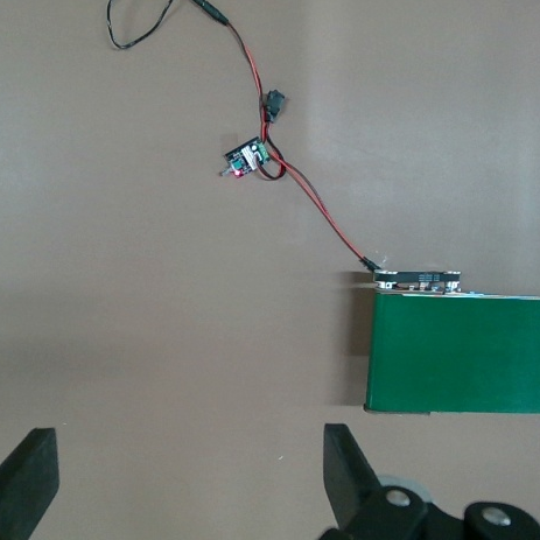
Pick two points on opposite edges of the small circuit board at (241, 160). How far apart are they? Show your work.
Physical size ≈ 6.4 cm
Edges: (221, 172), (265, 147)
Apparent size = √((265 − 221)² + (172 − 147)²) = 51 px
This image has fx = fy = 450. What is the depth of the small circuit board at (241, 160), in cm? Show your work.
Depth = focal length × physical size ÷ apparent size = 450 × 6.4 ÷ 51 = 56.5 cm
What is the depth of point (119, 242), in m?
0.596
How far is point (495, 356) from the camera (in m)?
0.562
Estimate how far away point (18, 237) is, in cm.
59.0
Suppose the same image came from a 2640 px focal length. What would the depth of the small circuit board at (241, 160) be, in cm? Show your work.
Depth = focal length × physical size ÷ apparent size = 2640 × 6.4 ÷ 51 = 331.3 cm
